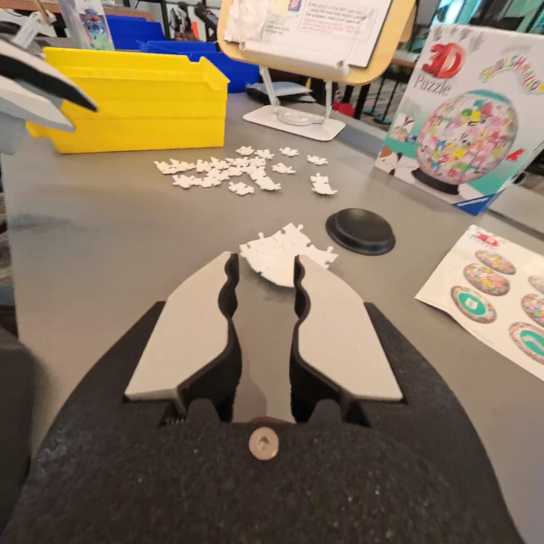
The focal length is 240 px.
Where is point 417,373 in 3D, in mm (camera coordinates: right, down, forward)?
(40, 29, 68)

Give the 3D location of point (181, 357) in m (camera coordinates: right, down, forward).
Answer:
(-0.027, 0.025, 0.070)

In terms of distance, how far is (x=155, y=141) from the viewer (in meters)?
0.41

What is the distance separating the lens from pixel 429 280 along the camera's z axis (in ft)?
0.90

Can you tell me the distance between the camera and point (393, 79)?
7.478 ft

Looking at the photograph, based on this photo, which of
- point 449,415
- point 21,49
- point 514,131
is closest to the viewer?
point 449,415

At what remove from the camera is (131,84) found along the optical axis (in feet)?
1.14

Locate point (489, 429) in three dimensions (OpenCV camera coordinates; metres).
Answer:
(0.155, 0.113, 0.174)

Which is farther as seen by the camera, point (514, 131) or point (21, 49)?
point (514, 131)

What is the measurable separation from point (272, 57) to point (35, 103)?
42.3 cm

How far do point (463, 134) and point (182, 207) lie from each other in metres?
0.41

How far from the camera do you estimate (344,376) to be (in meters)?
0.07

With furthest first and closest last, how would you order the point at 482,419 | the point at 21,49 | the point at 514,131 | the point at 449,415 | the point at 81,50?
the point at 81,50 > the point at 514,131 > the point at 21,49 > the point at 482,419 > the point at 449,415

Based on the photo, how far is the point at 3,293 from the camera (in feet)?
0.73

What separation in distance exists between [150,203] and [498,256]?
18.06 inches

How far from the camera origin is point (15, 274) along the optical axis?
0.716 feet

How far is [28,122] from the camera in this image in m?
0.34

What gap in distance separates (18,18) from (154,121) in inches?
61.77

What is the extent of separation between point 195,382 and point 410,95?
1.642 ft

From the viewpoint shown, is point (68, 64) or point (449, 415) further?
point (68, 64)

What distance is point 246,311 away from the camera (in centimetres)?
22.0

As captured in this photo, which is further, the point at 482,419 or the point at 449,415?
the point at 482,419

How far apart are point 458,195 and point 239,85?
745 millimetres
